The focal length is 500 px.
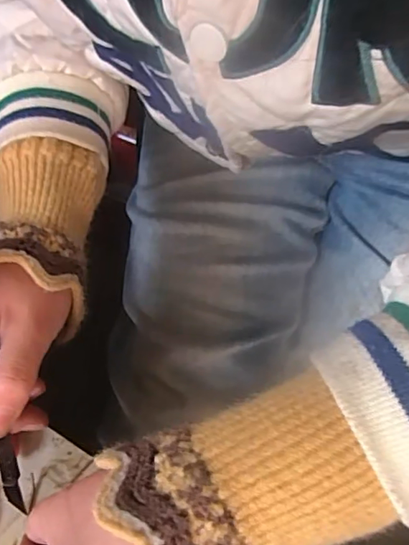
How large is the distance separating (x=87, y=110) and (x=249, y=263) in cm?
16.4

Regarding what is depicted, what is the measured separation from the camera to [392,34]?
16.3 cm

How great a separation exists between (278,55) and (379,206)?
0.797 ft

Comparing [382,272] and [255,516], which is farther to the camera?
[382,272]

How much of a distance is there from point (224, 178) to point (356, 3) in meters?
0.25

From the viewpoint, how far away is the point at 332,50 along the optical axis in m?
0.18

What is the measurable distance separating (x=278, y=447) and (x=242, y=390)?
0.695 ft

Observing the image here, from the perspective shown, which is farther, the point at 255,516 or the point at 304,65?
the point at 304,65

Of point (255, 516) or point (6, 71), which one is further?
point (6, 71)

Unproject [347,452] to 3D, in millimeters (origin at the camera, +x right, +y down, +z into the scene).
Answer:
(42, 54, 149)

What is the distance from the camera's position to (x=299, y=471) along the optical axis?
0.15 metres

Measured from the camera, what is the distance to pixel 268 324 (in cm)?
38.8

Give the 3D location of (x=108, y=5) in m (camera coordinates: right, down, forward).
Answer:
(-0.044, -0.116, 0.231)

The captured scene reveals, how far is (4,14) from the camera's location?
0.31 metres

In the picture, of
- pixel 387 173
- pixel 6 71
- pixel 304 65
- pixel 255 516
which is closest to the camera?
pixel 255 516

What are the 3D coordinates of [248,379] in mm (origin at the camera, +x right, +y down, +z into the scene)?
(30, 81, 365)

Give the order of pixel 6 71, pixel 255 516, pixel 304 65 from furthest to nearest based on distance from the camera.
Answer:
pixel 6 71, pixel 304 65, pixel 255 516

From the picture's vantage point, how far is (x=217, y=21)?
0.19 m

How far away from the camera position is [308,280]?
440mm

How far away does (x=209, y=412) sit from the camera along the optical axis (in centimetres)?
34.2

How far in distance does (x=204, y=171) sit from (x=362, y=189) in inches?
4.90

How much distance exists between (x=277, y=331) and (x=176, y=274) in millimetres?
89

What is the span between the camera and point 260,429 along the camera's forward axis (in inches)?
6.15
